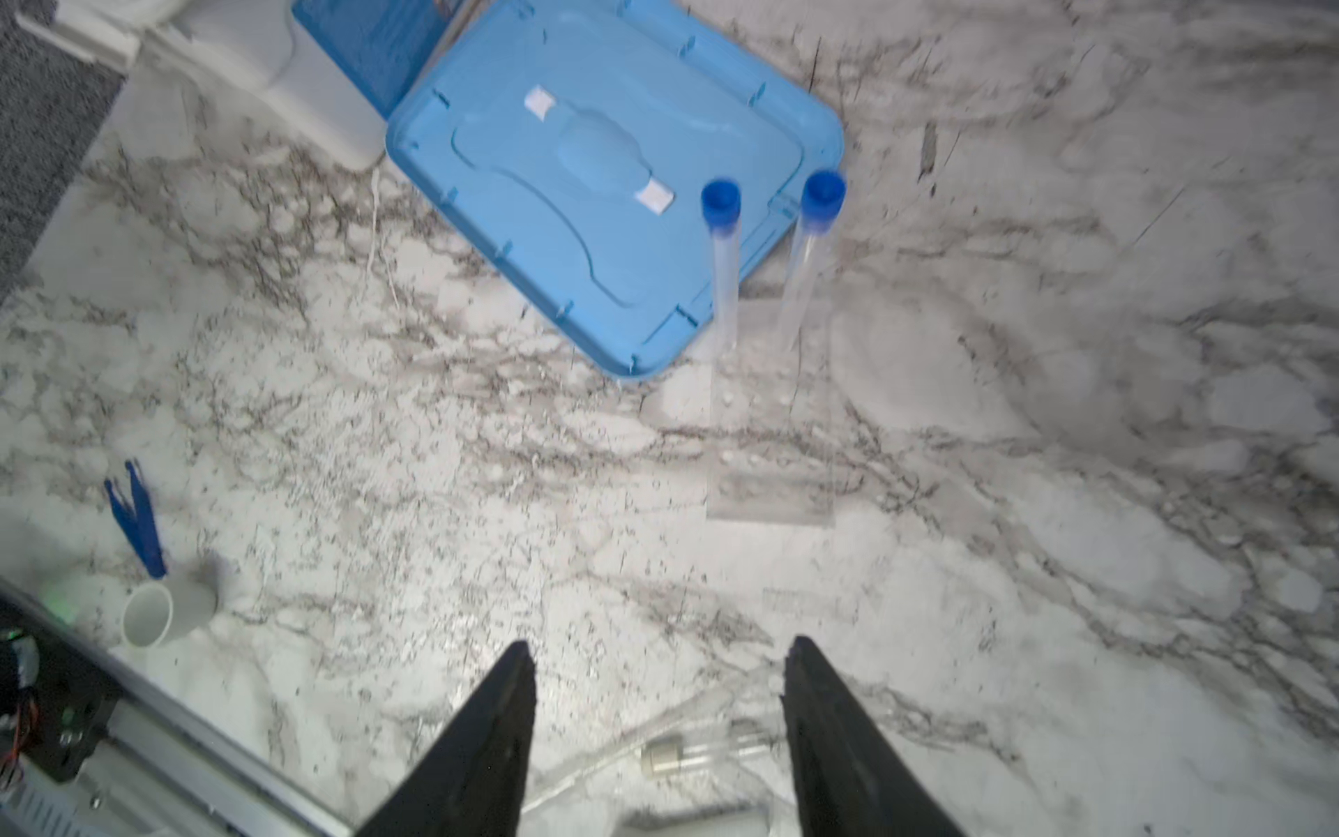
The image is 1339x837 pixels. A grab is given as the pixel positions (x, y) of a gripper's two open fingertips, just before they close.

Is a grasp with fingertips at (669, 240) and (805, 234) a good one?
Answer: No

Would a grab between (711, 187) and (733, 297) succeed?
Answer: Yes

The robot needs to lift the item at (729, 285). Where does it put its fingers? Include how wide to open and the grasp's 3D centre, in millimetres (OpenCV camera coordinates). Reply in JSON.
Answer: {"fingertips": [[683, 246], [764, 236]], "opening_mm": 35, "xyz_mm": [32, -67, 209]}

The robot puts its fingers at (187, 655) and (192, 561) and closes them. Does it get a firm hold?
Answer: Yes

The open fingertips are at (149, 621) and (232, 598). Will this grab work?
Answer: Yes

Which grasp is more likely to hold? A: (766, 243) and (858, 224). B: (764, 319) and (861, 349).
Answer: A

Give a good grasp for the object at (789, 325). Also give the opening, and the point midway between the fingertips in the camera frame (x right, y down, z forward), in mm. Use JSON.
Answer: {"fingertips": [[772, 220], [857, 246]], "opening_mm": 37, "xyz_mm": [70, -69, 202]}

